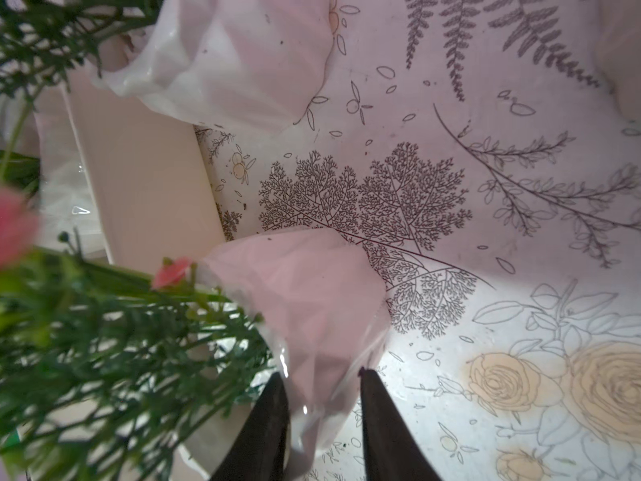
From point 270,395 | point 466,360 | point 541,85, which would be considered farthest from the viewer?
point 466,360

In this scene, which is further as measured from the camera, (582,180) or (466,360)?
(466,360)

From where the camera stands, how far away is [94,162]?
0.125 meters

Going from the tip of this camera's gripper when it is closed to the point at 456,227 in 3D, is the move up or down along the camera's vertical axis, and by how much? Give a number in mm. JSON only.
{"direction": "up", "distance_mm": 55}

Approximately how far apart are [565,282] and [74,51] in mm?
188

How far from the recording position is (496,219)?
11.6 cm

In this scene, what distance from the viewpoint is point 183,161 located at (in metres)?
0.171

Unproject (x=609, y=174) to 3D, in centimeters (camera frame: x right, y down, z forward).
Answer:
(10.6, -2.2, 9.7)

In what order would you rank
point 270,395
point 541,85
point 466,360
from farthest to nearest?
point 466,360 > point 541,85 > point 270,395

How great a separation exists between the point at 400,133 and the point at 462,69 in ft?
0.112

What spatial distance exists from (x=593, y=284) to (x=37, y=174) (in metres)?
0.251

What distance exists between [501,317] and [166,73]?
161 millimetres

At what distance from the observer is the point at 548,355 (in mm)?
114

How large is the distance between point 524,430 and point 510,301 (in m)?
0.057

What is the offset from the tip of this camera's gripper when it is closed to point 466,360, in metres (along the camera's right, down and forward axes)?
(0.069, 0.005, 0.034)

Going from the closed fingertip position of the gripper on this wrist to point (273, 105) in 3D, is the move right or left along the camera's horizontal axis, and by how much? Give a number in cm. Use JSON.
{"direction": "left", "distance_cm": 2.4}

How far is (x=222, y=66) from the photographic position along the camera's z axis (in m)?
0.099

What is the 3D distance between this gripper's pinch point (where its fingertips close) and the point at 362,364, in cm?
2.1

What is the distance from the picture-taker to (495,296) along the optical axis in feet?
0.395

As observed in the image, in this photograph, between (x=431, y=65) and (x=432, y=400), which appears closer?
(x=431, y=65)

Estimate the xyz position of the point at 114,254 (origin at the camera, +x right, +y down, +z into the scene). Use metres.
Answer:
(-0.094, 0.006, 0.124)

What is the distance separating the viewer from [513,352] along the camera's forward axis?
120 millimetres

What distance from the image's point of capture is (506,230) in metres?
0.115

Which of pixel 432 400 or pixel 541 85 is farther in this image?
pixel 432 400

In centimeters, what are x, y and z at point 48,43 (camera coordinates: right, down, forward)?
(-8.1, -5.5, 8.0)

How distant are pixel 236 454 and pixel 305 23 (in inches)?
5.72

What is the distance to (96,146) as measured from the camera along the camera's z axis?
0.419 ft
